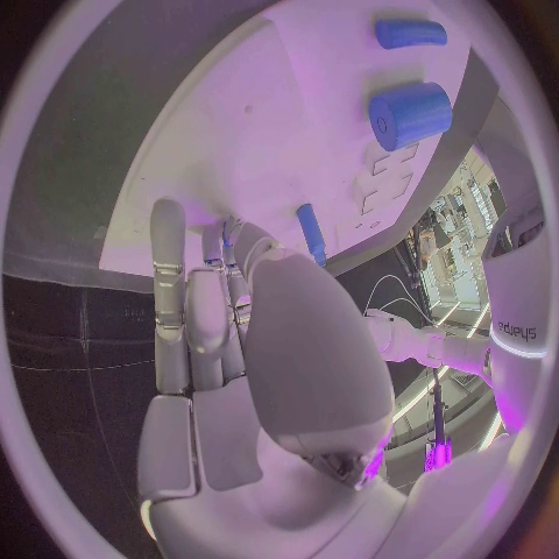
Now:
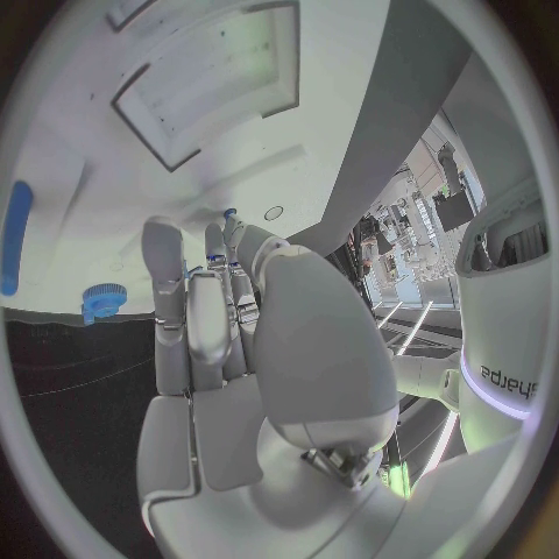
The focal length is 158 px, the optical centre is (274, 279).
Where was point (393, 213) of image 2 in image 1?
[449, 202]
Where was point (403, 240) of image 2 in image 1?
[461, 232]
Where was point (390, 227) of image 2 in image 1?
[448, 217]
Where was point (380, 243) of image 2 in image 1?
[437, 236]
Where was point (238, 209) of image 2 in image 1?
[361, 223]
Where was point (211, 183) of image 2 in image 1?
[358, 213]
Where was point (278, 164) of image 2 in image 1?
[384, 203]
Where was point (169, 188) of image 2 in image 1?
[343, 214]
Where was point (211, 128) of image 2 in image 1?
[378, 202]
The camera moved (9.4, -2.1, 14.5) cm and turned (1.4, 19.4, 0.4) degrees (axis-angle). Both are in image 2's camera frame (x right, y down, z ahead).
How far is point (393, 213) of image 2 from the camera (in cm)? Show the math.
Same point in image 1: (449, 202)
Lens distortion: too large to triangulate
Depth by eye ≈ 260.5 cm
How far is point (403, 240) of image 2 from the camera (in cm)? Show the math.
Same point in image 1: (461, 232)
Lens distortion: too large to triangulate
Depth by eye ≈ 263.8 cm
